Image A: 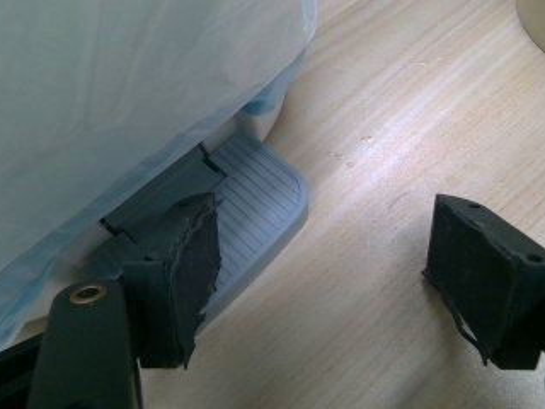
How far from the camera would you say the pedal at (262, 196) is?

around 4.6 in

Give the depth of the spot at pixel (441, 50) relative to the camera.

around 5.9 in

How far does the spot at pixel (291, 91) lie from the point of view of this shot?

around 6.1 in

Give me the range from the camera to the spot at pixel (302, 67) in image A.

around 6.4 in

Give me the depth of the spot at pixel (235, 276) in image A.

around 4.3 in

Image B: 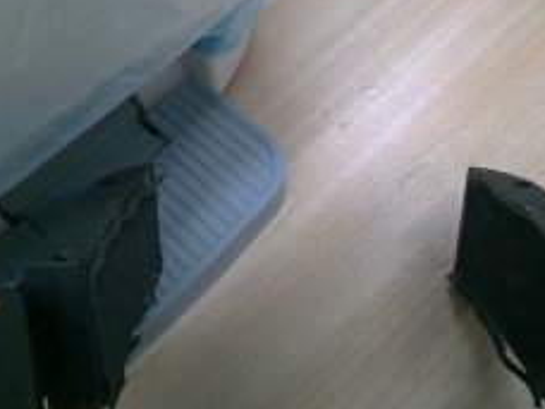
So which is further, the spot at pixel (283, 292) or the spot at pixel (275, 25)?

the spot at pixel (275, 25)

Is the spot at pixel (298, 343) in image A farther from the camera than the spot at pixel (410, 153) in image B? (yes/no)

no

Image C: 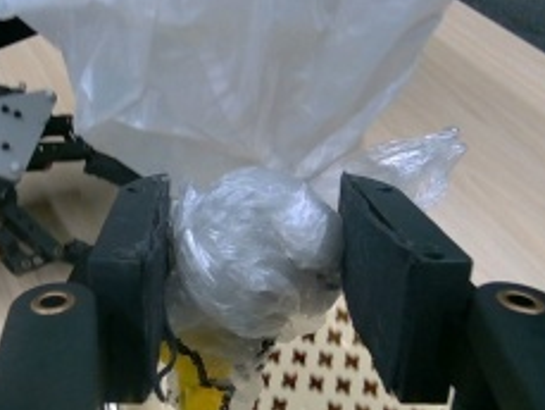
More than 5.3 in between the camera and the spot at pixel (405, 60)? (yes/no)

yes

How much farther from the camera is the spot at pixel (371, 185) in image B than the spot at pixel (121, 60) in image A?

2.2 in

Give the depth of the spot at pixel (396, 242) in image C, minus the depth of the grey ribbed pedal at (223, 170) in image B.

-1.4 in

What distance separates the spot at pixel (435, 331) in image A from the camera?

around 3.7 in

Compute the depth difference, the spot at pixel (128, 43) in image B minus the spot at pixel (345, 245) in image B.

around -1.4 in

